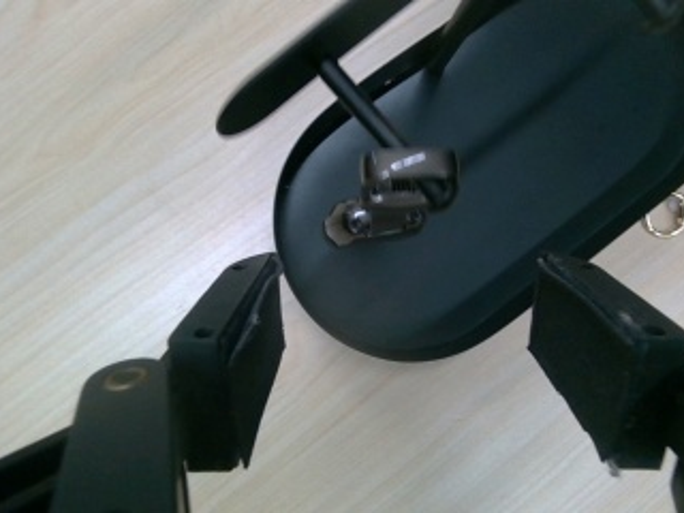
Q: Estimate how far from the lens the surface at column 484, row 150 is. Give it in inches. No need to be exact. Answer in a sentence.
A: The surface at column 484, row 150 has a depth from the camera of 11 inches.
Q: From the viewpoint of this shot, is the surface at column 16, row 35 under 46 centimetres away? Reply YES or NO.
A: YES
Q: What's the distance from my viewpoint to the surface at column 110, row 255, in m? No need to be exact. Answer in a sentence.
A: The surface at column 110, row 255 has a depth from the camera of 0.27 metres.
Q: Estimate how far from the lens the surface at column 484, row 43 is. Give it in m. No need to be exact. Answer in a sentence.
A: The camera sees the surface at column 484, row 43 at a depth of 0.28 metres.
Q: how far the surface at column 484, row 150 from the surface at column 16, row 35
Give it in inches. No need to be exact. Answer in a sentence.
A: The Euclidean distance from the surface at column 484, row 150 to the surface at column 16, row 35 measures 11 inches.
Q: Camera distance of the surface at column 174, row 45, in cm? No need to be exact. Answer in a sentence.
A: The surface at column 174, row 45 sits 28 centimetres from the camera.
